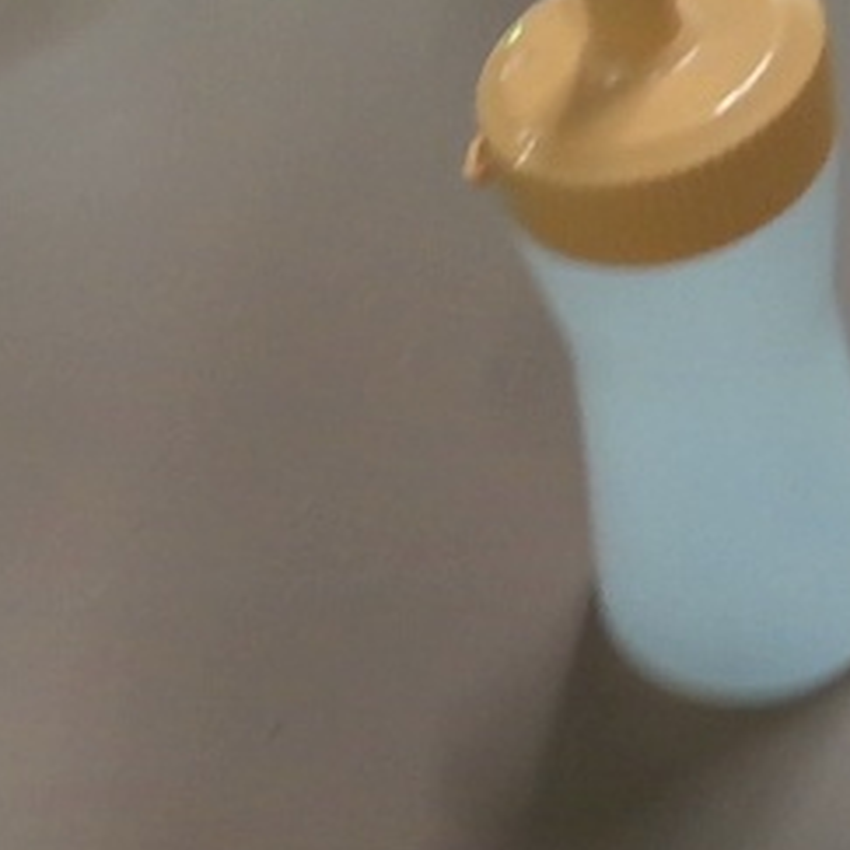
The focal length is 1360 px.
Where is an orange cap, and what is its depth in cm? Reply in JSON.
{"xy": [659, 96], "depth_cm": 19.9}
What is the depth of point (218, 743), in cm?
36.1
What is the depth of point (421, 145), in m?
0.468
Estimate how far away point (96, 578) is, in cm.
41.2
